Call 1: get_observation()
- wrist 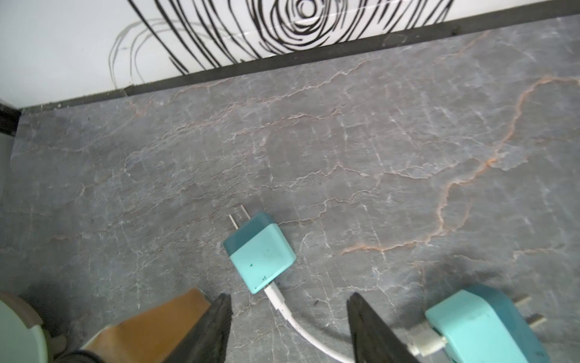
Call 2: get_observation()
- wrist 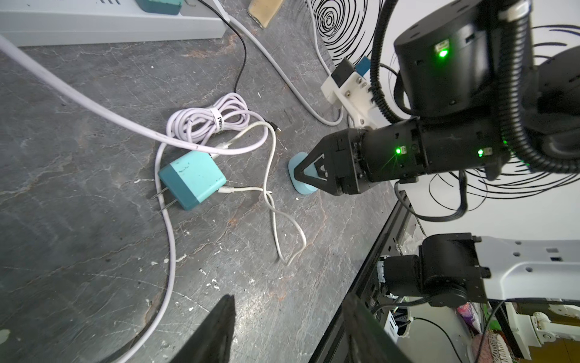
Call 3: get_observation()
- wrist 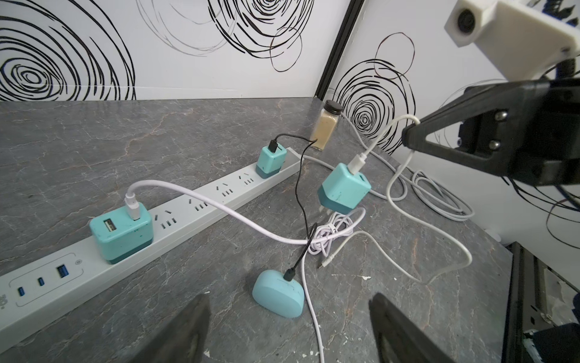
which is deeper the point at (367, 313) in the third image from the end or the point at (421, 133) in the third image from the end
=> Checking the point at (367, 313) in the third image from the end against the point at (421, 133) in the third image from the end, the farther from the camera turns out to be the point at (421, 133) in the third image from the end.
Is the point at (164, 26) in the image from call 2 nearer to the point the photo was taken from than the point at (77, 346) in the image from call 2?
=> No
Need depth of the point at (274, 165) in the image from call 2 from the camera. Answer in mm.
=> The image puts the point at (274, 165) in the image from call 2 at a depth of 296 mm.
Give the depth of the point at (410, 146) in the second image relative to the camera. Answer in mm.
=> The distance between the lens and the point at (410, 146) in the second image is 193 mm.
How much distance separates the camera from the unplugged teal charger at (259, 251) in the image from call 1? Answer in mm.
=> The unplugged teal charger at (259, 251) in the image from call 1 is at a depth of 152 mm.
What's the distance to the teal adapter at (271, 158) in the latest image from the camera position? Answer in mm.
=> The teal adapter at (271, 158) in the latest image sits 312 mm from the camera.
